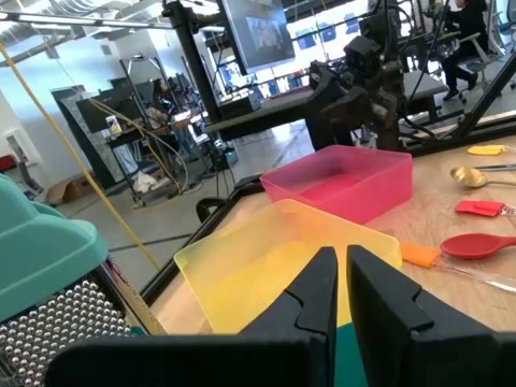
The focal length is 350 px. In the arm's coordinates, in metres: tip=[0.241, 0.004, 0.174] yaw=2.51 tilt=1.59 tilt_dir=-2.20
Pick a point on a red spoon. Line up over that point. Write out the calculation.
Red spoon: pixel (470, 246)
Going straight down, the gripper lands: below the image
Error right in the image ≈ 0.131 m
Error up in the image ≈ 0.252 m
Image right, in the arm's axes = (cos(yaw), sin(yaw)) = (cos(2.51), sin(2.51)) = (-0.807, 0.590)
Image up, in the arm's axes = (-sin(yaw), cos(yaw)) = (-0.590, -0.807)
Move = error right × image right + error up × image up = 0.131 × (-0.807, 0.590) + 0.252 × (-0.590, -0.807) = (-0.254, -0.126) m
Target = tip + move = (0.241, 0.004) + (-0.254, -0.126) = (-0.013, -0.122) m
Distance to move = √((-0.254)² + (-0.126)²) = 0.284 m
Lined up before moving (within 0.02 m)? 0.284 ≥ 0.02, so no
